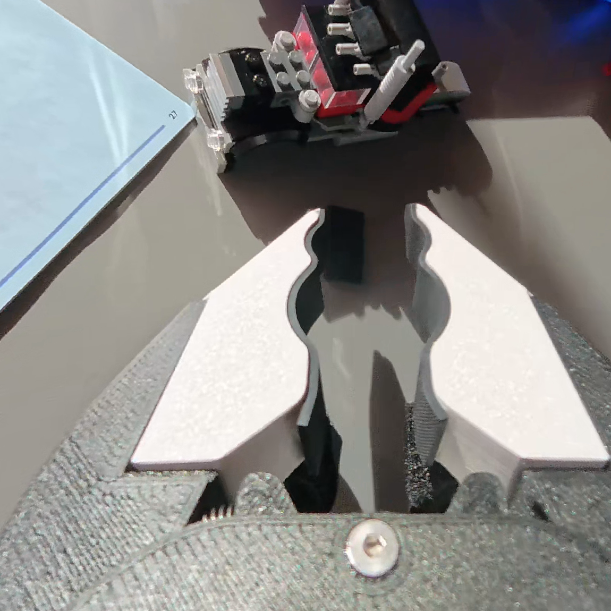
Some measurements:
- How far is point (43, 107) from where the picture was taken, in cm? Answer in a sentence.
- Point (43, 107) sits 15.5 centimeters from the camera.
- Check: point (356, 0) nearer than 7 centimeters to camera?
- No
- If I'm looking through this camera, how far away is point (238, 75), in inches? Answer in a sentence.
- The distance from the camera to point (238, 75) is 5.6 inches.
